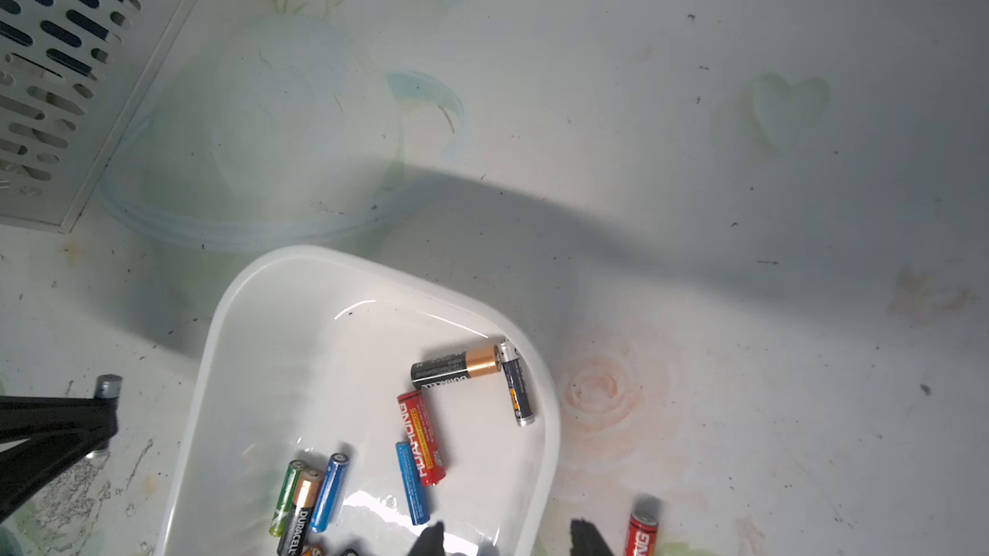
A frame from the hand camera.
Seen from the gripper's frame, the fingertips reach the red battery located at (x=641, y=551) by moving 7.1 cm right, 9.2 cm down and 5.8 cm forward.
